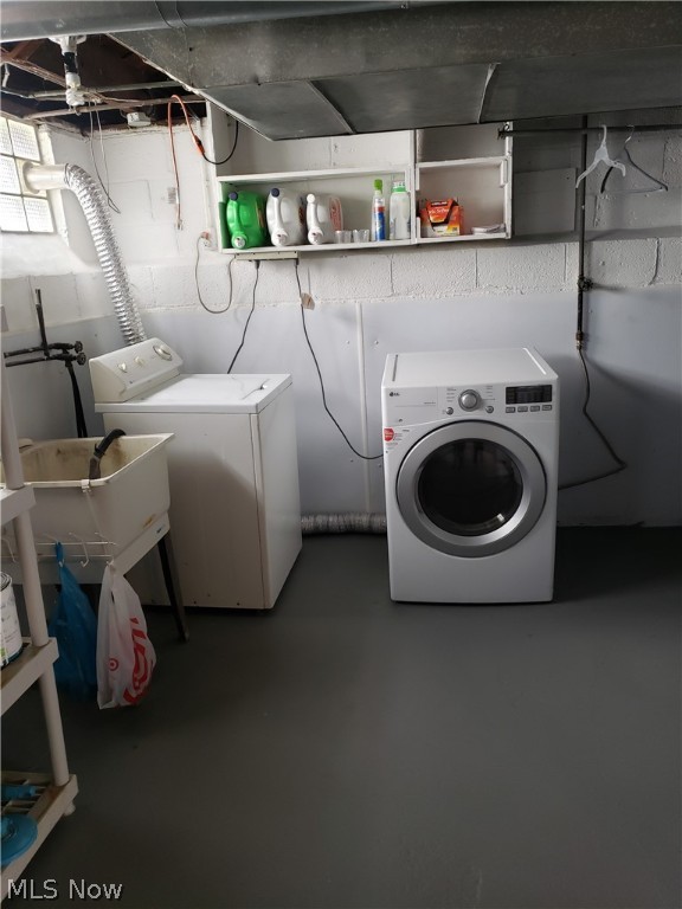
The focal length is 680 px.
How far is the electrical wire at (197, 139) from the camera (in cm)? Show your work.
Opposite edges: (166, 117), (237, 148)
Real span ≈ 33.2 cm
Apparent span = √((237 - 166)² + (148 - 117)²) = 77 px
Distance = focal length × real span / apparent span = 680 × 33.2 / 77 = 293.2 cm
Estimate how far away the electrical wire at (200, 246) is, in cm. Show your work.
Opposite edges: (209, 233), (208, 314)
Real span ≈ 40.2 cm
Apparent span = √((209 - 208)² + (314 - 233)²) = 81 px
Distance = focal length × real span / apparent span = 680 × 40.2 / 81 = 337.5 cm
